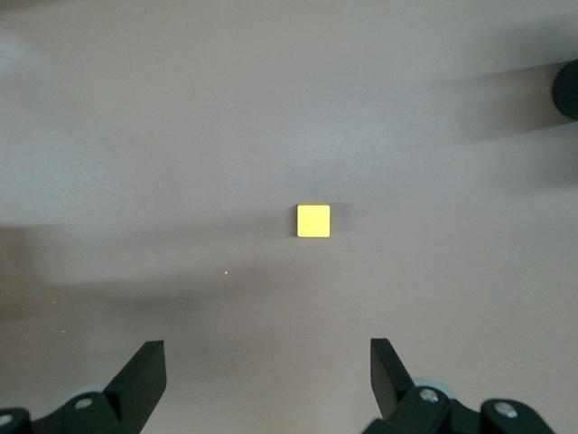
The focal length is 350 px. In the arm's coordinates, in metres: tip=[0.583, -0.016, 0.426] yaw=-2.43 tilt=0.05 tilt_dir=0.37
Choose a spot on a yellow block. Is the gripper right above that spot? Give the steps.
Yellow block: pixel (312, 221)
Going straight down, the gripper lands at: (293, 227)
Offset right in the picture ≈ 0.032 m
Offset up in the picture ≈ 0.016 m
Picture right, in the arm's axes = (cos(yaw), sin(yaw)) = (cos(-2.43), sin(-2.43)) = (-0.757, -0.653)
Picture up, in the arm's axes = (-sin(yaw), cos(yaw)) = (0.653, -0.757)
Move = offset right * picture right + offset up * picture up = 0.032 * (-0.757, -0.653) + 0.016 * (0.653, -0.757) = (-0.014, -0.033) m
Goal = tip + move = (0.583, -0.016) + (-0.014, -0.033) = (0.569, -0.049) m
Distance to move = sqrt((-0.014)^2 + (-0.033)^2) = 0.036 m
Lined up (within 0.02 m)? 0.036 >= 0.02, so no
